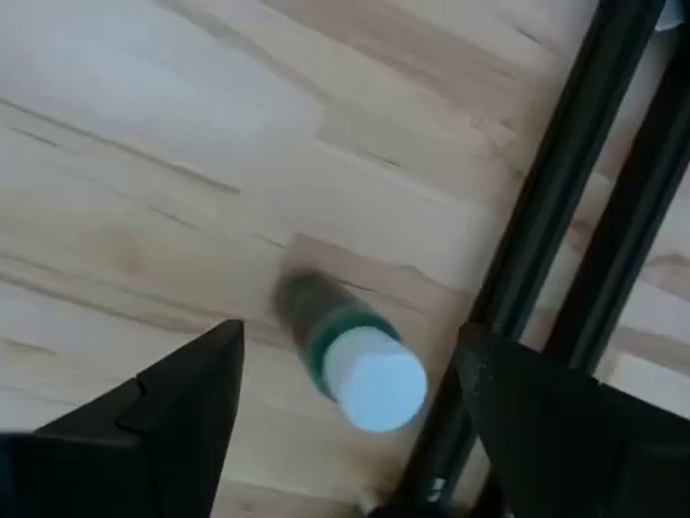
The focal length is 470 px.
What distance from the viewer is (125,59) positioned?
18.9cm

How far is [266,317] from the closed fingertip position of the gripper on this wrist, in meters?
0.124

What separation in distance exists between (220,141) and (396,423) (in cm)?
14.0

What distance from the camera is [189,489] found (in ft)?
0.232

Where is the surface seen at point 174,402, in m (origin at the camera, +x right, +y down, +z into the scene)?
(-0.025, 0.021, 0.065)

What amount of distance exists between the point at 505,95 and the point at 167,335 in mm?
206

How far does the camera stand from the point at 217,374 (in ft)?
0.272

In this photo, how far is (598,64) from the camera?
242 mm

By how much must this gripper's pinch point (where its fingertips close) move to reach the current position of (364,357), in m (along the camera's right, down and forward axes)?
(0.003, 0.010, 0.029)

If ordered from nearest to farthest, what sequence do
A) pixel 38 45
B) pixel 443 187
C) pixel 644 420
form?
1. pixel 644 420
2. pixel 38 45
3. pixel 443 187

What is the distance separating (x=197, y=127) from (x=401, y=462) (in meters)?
0.208

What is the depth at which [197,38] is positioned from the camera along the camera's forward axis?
7.70 inches

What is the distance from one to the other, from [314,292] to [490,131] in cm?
12.6

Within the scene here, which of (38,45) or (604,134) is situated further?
(604,134)

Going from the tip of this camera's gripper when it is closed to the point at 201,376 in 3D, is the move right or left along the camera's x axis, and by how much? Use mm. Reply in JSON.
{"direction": "left", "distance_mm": 26}

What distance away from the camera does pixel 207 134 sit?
204 millimetres

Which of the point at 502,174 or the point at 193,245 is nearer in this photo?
the point at 193,245

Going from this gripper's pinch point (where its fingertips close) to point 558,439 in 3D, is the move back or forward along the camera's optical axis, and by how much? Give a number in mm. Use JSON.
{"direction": "back", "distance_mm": 38}

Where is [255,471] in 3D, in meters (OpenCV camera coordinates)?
(-0.047, 0.110, 0.238)

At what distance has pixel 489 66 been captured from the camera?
0.783 ft

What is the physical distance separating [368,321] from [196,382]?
9.2cm

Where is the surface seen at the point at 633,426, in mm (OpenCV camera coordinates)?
(37, 22, 62)

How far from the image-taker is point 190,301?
21.4 cm

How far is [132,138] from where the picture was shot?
195mm

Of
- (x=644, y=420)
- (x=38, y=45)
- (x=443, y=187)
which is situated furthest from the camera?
(x=443, y=187)

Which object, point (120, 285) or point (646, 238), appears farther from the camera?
point (646, 238)
